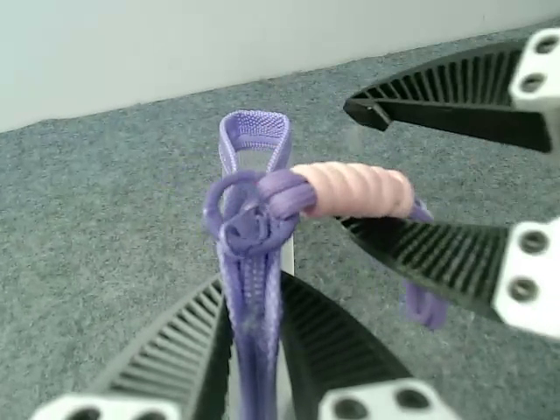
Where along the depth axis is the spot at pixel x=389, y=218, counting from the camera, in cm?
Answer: 12.9
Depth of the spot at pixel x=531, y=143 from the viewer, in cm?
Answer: 11.5
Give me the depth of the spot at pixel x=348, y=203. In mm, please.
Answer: 116
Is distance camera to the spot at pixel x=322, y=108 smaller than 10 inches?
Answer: No.
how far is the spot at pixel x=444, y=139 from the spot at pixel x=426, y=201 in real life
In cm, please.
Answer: 10.7
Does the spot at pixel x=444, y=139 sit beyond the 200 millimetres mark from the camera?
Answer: Yes.
